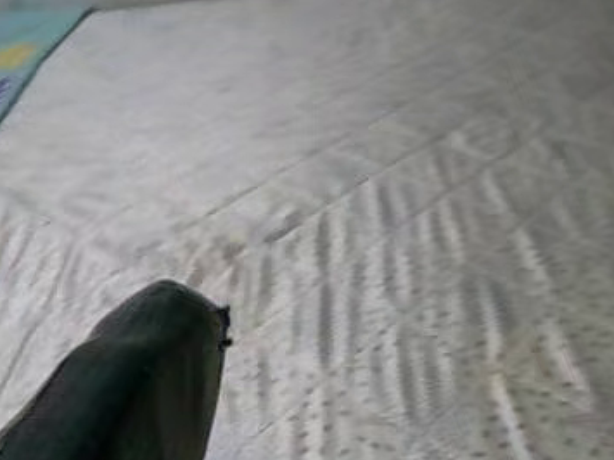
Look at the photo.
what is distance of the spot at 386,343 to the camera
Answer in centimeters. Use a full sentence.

The photo places the spot at 386,343 at a depth of 60.1 centimetres.

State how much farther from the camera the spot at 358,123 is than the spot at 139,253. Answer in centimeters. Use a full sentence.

Relative to the spot at 139,253, the spot at 358,123 is further back by 16.8 centimetres.

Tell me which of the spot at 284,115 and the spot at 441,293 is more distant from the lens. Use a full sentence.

Ranking the spot at 284,115 and the spot at 441,293 by depth, the farther comes out as the spot at 284,115.

